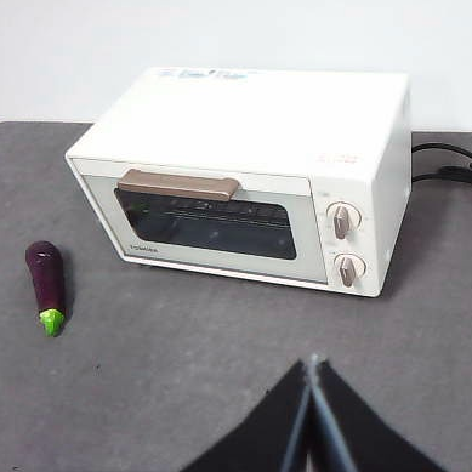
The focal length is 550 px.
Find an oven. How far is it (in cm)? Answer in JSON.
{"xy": [259, 125], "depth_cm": 61.6}
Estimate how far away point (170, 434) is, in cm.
59.0
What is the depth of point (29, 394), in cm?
64.7
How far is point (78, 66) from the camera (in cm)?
99.6
